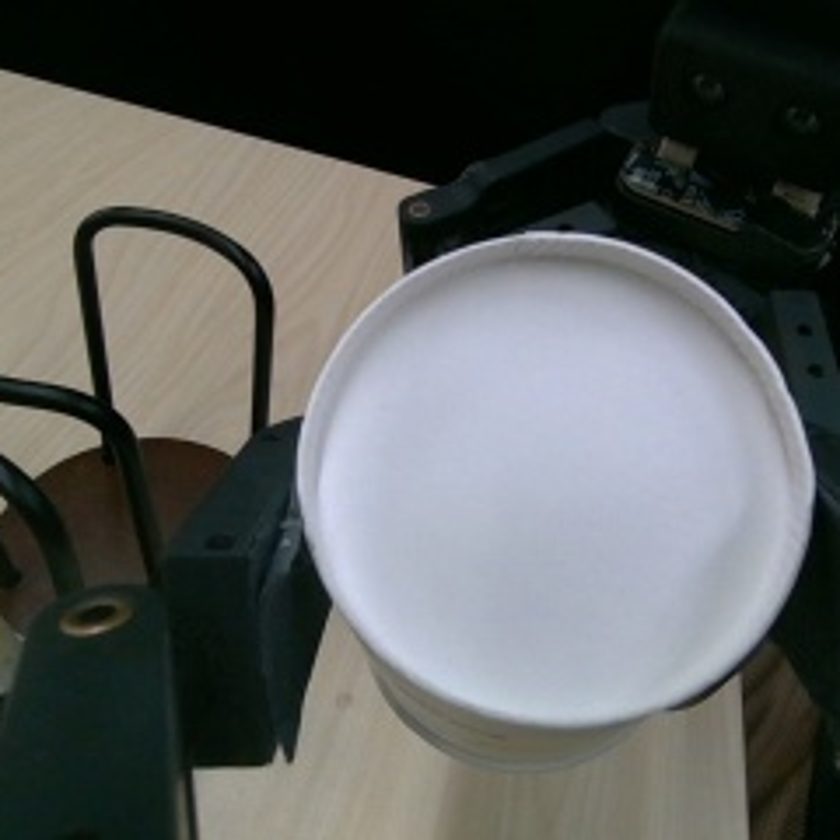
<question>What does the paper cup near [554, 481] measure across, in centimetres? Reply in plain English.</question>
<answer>Side to side, the width of the paper cup near [554, 481] is about 5.1 centimetres.</answer>
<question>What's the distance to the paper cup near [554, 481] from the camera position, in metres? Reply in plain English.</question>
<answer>The camera is separated from the paper cup near [554, 481] by 0.080 metres.</answer>
